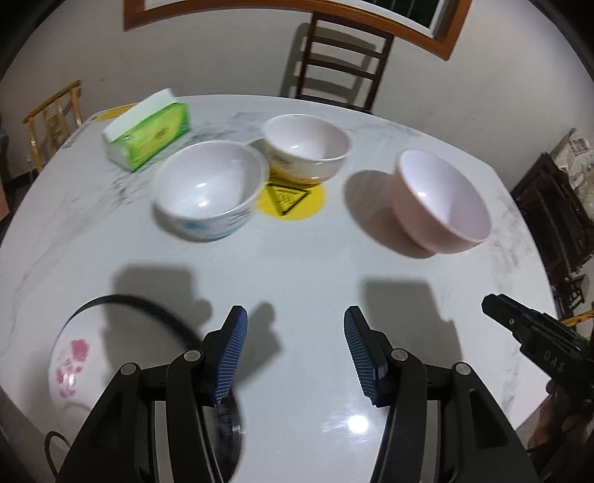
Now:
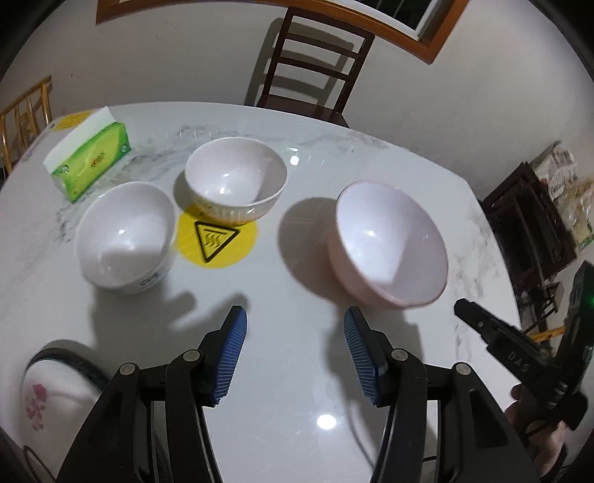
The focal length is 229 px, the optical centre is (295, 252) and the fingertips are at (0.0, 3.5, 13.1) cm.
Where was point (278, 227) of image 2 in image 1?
[343, 191]
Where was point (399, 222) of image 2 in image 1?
[445, 186]
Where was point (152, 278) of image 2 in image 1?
[241, 216]
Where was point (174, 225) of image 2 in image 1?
[263, 171]
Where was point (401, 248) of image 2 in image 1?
[448, 210]
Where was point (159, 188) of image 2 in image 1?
[241, 145]
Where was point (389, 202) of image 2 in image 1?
[435, 168]
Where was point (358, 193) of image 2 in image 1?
[411, 157]
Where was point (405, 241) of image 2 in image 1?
[451, 203]
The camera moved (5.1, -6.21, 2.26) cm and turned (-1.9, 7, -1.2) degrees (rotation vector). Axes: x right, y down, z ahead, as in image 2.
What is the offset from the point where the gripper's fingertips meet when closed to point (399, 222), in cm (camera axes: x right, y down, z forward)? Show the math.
In image 1: (445, 186)
Lens distortion: too large to triangulate
Estimated depth ≈ 27.4 cm
Right of the camera ≈ 13.5 cm
Down from the camera ≈ -3.9 cm
From the fingertips = (right, down, depth) − fingertips = (13.5, -3.9, 27.4) − (0.0, 3.5, 13.1) = (13.5, -7.4, 14.3) cm
Would closing now pinch that exact spot? no
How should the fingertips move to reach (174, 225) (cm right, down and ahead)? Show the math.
In image 1: (263, 171)
Lens distortion: large, but it has little effect on this depth
Corrected for the turn = (263, 171) rotated by (1.9, -7, 1.2) degrees = (235, 159)
Parallax in y = 159 − 225 = -66 px
Pixels from centre = 159 − 252 = -93 px
Depth = (focal length × move down − pixels from centre × move ahead) ÷ parallax = (229 × (-6.21) − (-93) × 2.26) ÷ (-66) = (-1422.09 − (-210.18)) ÷ (-66) = -1211.91 ÷ (-66) = 18.4 cm
Right of the camera ≈ -10.9 cm
Down from the camera ≈ -2.4 cm
From the fingertips = (right, down, depth) − fingertips = (-10.9, -2.4, 18.4) − (0.0, 3.5, 13.1) = (-10.9, -5.9, 5.3) cm
Would closing now pinch that exact spot? no
